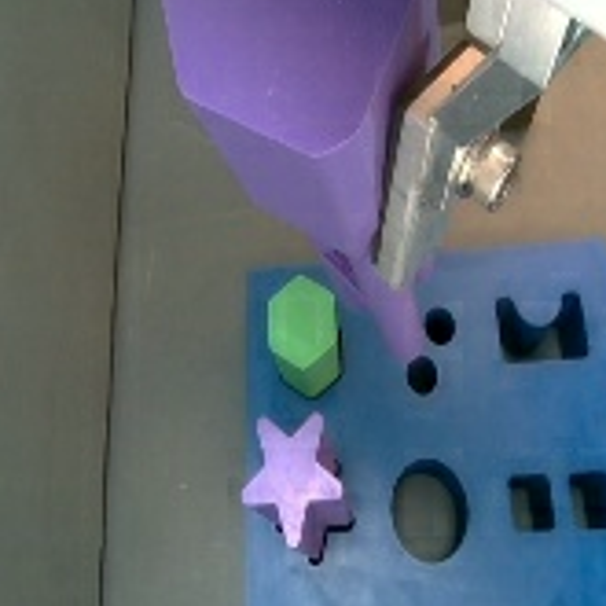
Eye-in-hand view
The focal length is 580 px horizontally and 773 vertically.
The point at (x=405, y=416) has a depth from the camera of 348mm.
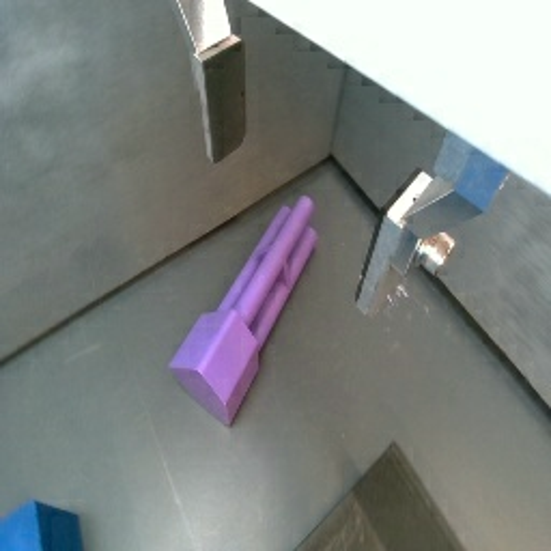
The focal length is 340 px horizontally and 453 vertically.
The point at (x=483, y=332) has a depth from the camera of 282mm.
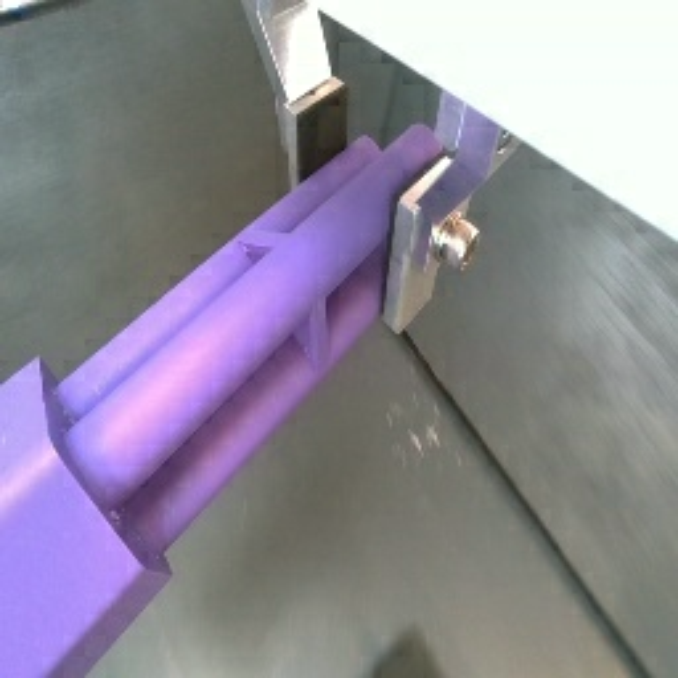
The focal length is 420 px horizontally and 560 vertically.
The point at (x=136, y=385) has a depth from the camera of 93mm.
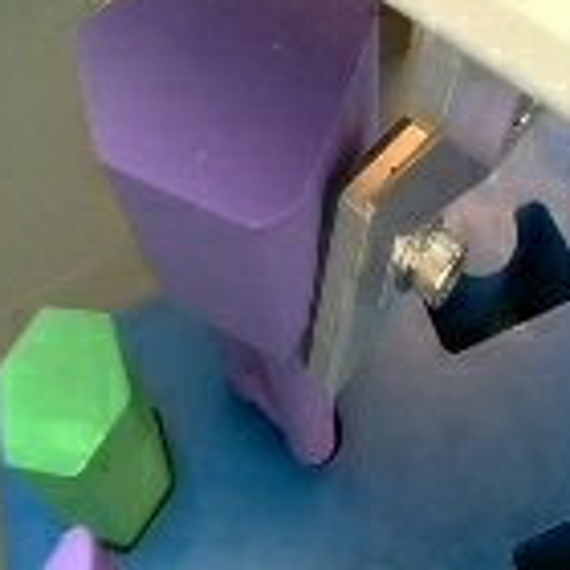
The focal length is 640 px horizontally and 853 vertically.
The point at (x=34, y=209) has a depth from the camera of 319mm.
